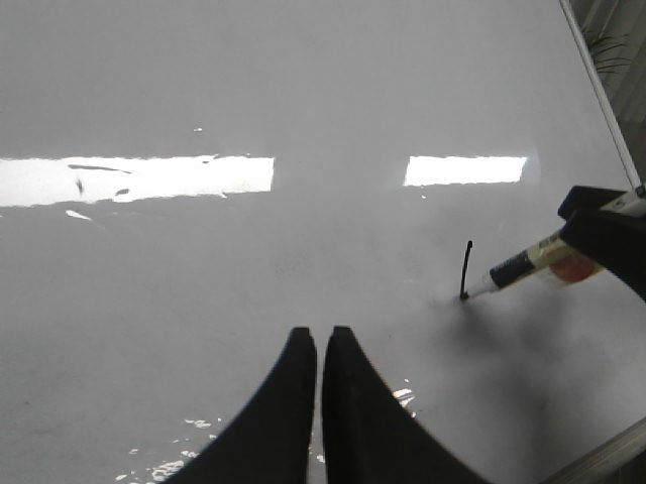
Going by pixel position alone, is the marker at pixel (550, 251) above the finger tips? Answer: yes
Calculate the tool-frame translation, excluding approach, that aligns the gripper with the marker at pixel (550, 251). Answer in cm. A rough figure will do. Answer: right: 14 centimeters / down: 5 centimeters
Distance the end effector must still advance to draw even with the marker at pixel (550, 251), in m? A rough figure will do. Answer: 0.18 meters
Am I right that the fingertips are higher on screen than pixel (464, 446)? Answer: yes
